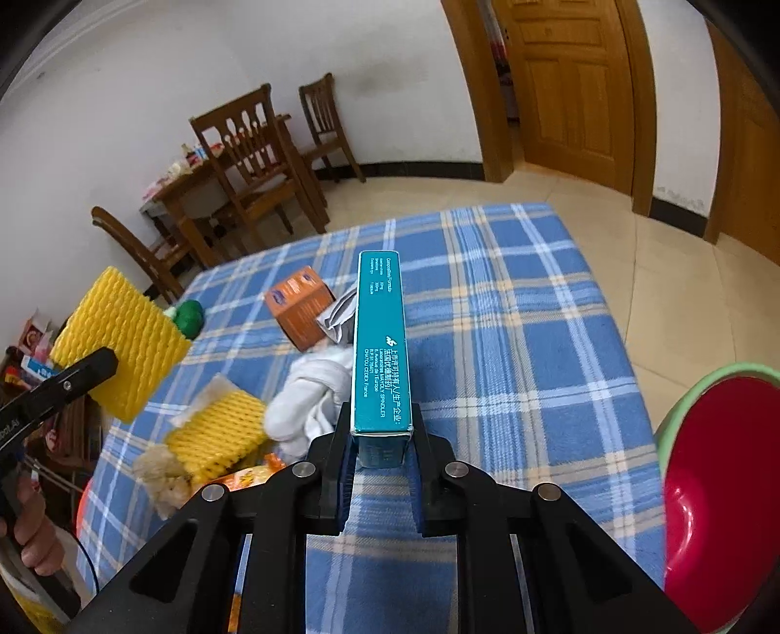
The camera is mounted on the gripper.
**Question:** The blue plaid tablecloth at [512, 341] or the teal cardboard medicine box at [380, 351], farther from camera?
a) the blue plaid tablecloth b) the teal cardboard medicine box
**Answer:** a)

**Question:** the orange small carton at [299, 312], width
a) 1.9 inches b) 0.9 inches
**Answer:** a)

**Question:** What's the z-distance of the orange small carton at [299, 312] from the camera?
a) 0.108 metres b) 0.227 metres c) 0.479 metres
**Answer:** b)

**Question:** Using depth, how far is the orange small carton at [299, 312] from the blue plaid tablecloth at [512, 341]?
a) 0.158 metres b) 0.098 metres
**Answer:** a)

